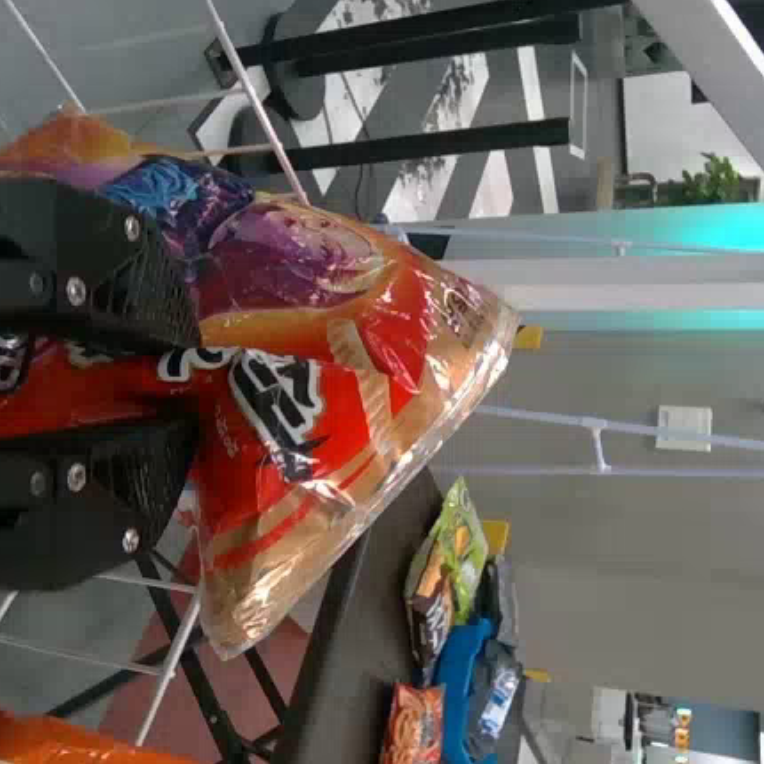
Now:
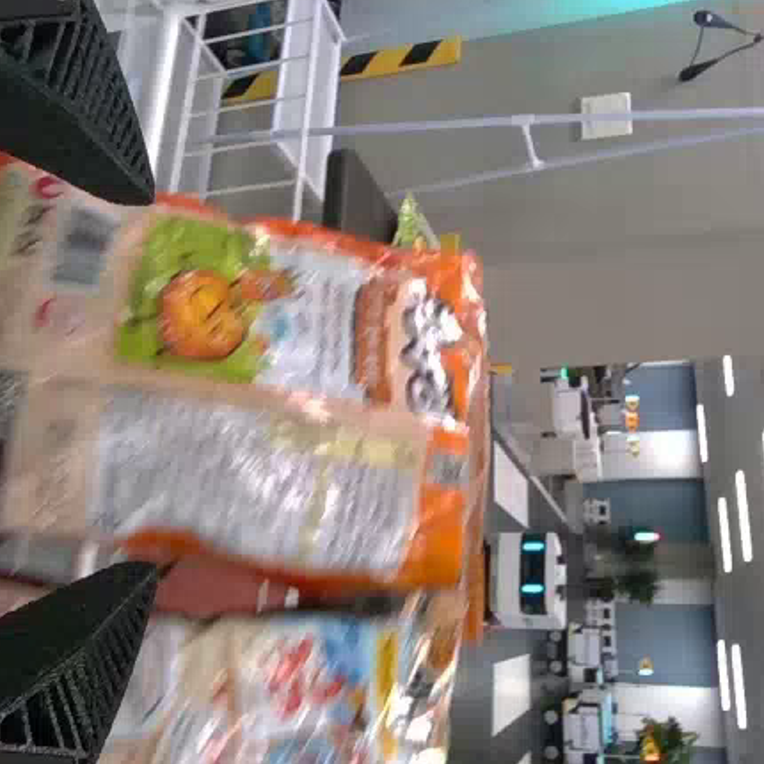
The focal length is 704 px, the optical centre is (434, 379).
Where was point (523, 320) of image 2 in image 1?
[568, 631]
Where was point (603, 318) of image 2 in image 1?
[660, 647]
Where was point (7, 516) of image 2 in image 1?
out of view
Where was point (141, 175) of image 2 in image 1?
moved
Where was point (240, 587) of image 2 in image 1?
out of view
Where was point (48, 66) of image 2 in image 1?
on the gripper
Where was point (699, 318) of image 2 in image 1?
out of view
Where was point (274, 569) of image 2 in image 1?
out of view
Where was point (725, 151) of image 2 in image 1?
out of view
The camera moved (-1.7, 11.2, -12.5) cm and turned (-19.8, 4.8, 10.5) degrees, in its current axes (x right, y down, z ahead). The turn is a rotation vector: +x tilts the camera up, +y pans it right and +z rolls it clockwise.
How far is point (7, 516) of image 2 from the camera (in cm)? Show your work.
Match in image 1: out of view, so can't triangulate
Depth by eye ≈ 23.1 cm
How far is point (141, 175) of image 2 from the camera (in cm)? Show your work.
Match in image 1: it moved, so can't triangulate
Depth by eye ≈ 14.7 cm
